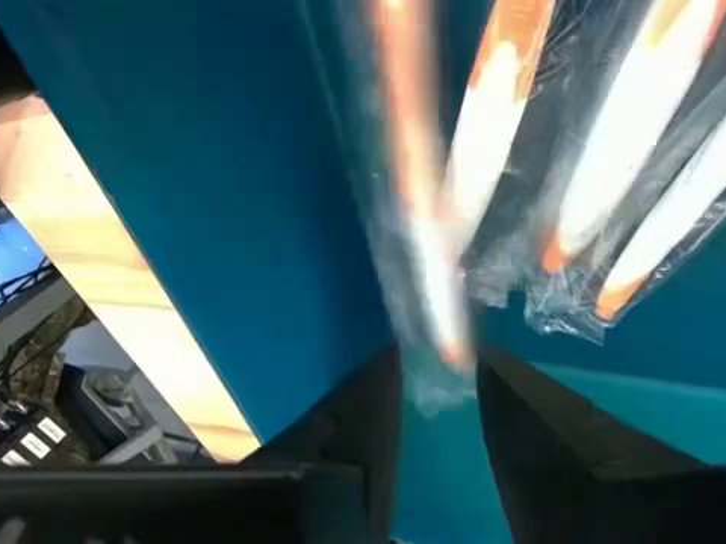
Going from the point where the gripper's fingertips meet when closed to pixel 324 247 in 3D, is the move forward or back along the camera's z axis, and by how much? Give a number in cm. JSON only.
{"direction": "forward", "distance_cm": 2.3}

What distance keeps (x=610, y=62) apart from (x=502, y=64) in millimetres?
20

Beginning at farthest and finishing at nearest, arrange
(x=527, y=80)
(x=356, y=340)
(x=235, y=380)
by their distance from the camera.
(x=356, y=340), (x=235, y=380), (x=527, y=80)

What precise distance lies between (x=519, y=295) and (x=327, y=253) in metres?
0.05

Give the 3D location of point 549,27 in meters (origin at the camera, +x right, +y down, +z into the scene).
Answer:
(0.035, -0.046, 0.090)

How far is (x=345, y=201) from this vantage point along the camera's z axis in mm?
133

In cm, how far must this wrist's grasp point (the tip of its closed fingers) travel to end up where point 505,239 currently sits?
3.6

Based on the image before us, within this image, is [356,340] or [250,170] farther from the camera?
[356,340]

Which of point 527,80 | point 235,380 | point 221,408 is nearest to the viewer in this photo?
point 527,80

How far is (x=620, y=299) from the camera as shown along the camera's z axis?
0.385ft

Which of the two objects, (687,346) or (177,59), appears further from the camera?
(687,346)

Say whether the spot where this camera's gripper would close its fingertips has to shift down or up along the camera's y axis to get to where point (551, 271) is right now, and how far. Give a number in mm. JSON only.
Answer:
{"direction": "up", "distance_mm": 20}

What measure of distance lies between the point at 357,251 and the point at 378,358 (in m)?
0.05

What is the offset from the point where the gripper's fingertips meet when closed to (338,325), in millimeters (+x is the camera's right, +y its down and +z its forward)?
(-24, -5, 33)

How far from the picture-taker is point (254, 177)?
0.11 metres

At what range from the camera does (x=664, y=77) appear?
85mm

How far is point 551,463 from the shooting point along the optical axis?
6.6 cm

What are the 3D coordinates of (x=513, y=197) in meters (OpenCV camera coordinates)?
(0.035, -0.017, 0.112)

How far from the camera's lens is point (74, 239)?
25.1 cm

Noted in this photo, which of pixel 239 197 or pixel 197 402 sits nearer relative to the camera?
pixel 239 197

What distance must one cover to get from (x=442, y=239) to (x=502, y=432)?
0.168 feet

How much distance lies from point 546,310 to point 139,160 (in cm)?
10.1

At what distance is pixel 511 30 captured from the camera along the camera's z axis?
0.302 ft

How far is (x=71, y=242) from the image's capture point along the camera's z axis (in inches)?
10.03

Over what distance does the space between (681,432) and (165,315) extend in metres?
0.24

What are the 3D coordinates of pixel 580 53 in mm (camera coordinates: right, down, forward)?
(41, -41, 89)

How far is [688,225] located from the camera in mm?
98
